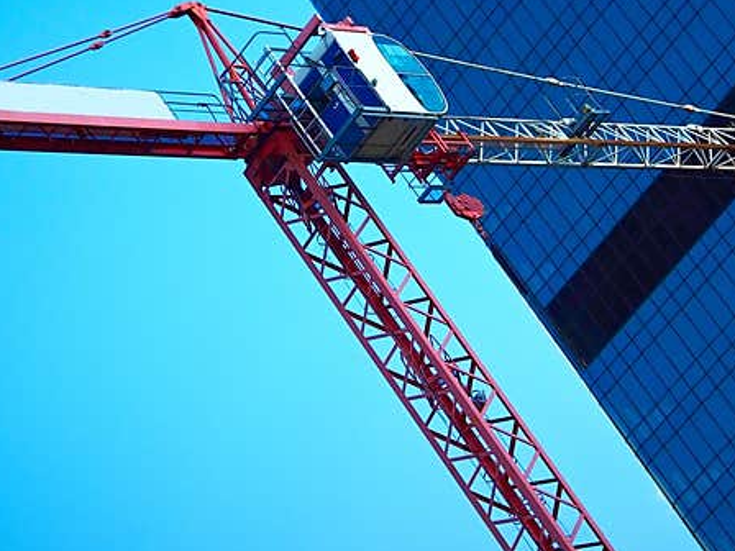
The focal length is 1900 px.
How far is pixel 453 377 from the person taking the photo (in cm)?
6248

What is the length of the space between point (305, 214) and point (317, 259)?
5.50ft

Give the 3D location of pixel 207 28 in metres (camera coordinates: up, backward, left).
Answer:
(8.08, -62.22, 5.24)

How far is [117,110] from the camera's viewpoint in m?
58.3

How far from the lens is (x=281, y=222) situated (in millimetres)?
62603

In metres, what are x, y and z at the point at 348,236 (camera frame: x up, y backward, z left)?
(1.26, -62.03, 0.61)

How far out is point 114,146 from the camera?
58742 millimetres

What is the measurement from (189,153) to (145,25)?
492cm

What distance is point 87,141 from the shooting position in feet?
190

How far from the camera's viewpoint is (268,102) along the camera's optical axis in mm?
60475

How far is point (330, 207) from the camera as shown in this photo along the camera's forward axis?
61.6 metres

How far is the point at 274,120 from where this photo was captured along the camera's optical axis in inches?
2390

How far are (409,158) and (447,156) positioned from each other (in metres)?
2.66

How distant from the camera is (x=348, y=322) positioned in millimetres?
63540

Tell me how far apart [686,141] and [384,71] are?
1969 centimetres

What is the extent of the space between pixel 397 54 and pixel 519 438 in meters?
14.0

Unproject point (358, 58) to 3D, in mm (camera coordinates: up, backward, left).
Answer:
(6662, -58169, 278)

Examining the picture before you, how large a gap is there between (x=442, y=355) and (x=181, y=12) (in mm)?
14264
